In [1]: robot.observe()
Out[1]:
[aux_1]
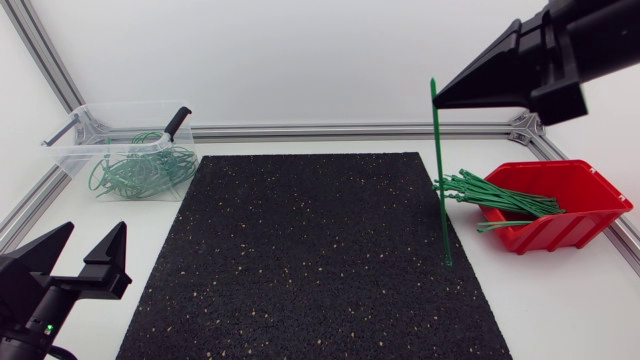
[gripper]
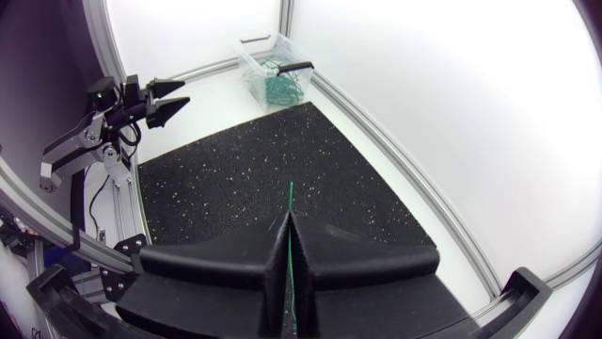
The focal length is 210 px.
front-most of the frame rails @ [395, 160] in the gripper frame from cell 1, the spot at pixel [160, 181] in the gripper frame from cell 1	the spot at pixel [160, 181] in the gripper frame from cell 1
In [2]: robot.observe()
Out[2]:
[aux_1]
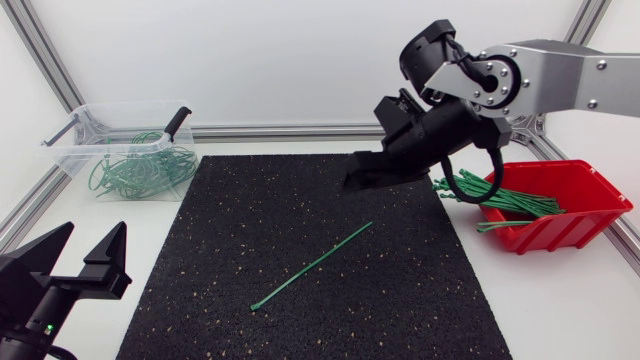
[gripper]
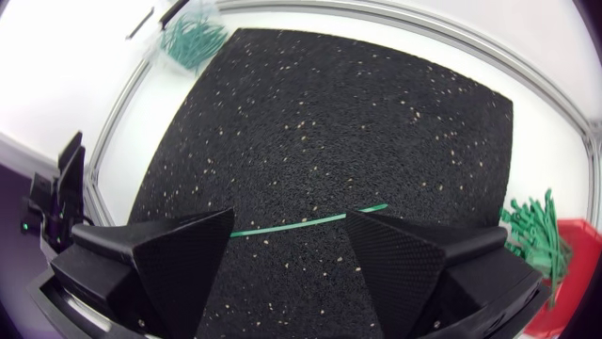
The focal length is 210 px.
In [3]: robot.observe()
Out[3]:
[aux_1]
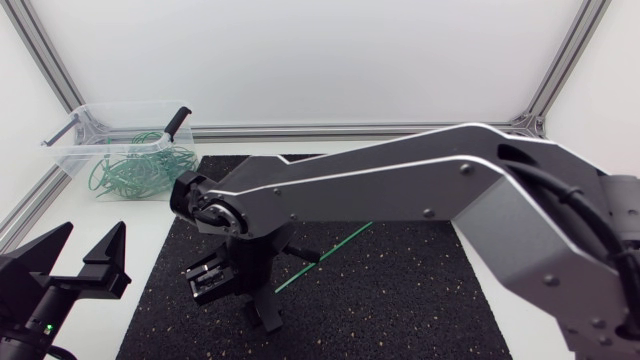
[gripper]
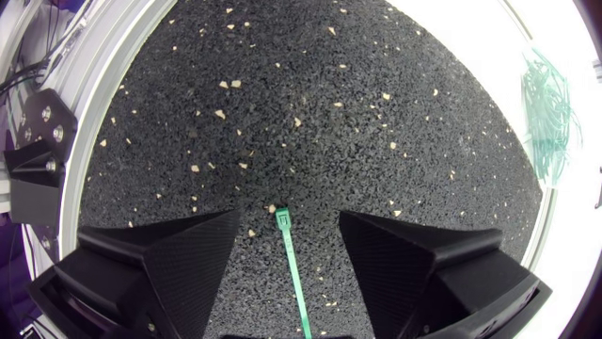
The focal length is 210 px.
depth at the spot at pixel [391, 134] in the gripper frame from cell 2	0.26 meters
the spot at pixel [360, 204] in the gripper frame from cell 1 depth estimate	0.49 meters
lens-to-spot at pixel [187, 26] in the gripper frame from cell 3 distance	0.13 meters
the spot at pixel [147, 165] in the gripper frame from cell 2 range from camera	0.41 meters
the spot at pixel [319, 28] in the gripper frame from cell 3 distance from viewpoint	0.14 meters
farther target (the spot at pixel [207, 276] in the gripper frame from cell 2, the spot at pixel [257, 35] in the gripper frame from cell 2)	the spot at pixel [257, 35] in the gripper frame from cell 2
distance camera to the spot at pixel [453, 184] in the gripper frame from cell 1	0.46 meters
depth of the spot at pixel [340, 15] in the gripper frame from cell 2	0.37 meters
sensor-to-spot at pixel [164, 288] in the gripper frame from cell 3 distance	0.05 meters
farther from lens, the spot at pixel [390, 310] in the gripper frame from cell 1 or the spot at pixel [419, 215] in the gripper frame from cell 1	the spot at pixel [419, 215] in the gripper frame from cell 1
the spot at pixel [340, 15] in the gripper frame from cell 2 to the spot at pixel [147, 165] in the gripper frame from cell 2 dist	0.53 meters
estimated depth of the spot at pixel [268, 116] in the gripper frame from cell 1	0.65 meters
